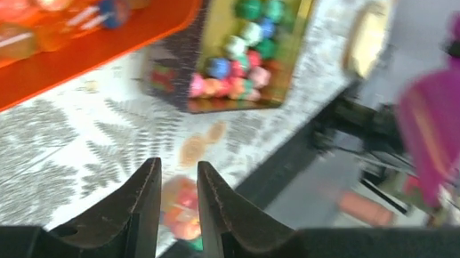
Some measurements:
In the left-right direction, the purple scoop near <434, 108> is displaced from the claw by 17.2 cm to the right.
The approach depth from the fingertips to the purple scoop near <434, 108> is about 7.7 cm.
